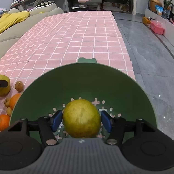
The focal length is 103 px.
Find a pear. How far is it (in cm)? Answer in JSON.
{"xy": [81, 117], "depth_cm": 11.0}
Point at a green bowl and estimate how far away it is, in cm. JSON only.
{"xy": [83, 80], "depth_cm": 18.1}
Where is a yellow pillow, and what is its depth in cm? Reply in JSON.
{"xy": [10, 21], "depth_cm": 79.1}
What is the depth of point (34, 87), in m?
0.155
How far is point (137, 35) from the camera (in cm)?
116.2
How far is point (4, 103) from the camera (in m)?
0.205
